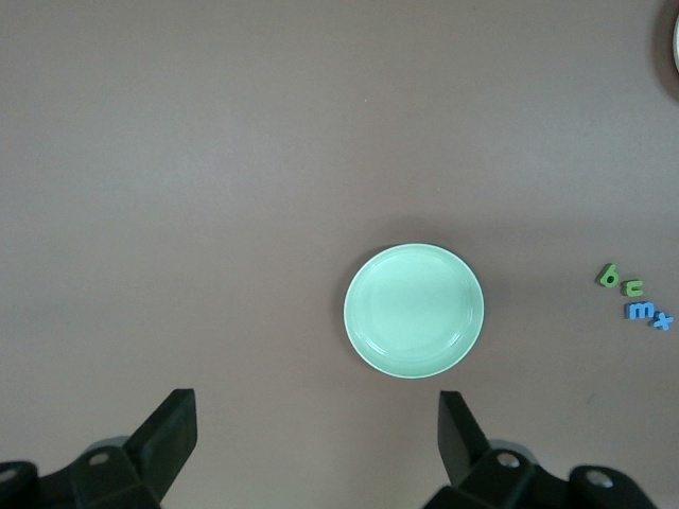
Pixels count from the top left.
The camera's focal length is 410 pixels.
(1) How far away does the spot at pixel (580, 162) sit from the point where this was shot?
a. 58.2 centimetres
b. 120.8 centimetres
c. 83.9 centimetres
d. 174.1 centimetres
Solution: a.
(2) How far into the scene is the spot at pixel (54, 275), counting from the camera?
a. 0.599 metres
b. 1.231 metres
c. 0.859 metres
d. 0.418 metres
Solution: a.
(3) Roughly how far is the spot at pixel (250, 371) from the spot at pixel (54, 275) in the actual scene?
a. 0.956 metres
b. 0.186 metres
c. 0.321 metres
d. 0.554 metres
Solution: c.
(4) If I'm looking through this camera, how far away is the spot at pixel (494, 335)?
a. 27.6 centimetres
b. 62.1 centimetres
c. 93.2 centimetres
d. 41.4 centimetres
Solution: b.
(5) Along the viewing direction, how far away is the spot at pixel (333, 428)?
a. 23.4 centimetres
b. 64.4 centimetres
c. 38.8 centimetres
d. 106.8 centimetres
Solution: b.
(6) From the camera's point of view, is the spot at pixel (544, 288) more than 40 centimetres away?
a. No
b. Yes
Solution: b.
